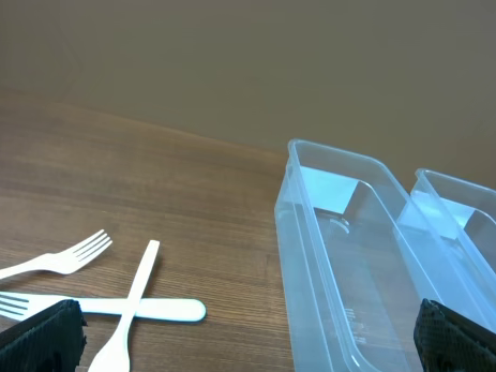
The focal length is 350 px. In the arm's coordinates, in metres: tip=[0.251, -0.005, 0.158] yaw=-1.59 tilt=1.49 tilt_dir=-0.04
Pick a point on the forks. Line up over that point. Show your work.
Forks: pixel (178, 310)
Spot straight below the gripper: below the image
Offset right in the image ≈ -0.018 m
Offset up in the image ≈ 0.133 m
Image right, in the arm's axes = (cos(yaw), sin(yaw)) = (cos(-1.59), sin(-1.59)) = (-0.019, -1.000)
Image up, in the arm's axes = (-sin(yaw), cos(yaw)) = (1.000, -0.019)
Move = offset right × image right + offset up × image up = -0.018 × (-0.019, -1.000) + 0.133 × (1.000, -0.019) = (0.133, 0.015) m
Target = tip + move = (0.251, -0.005) + (0.133, 0.015) = (0.384, 0.010) m
Length of the move = √(0.133² + 0.015²) = 0.134 m
Lined up to begin with (within 0.02 m)? 0.134 ≥ 0.02, so no
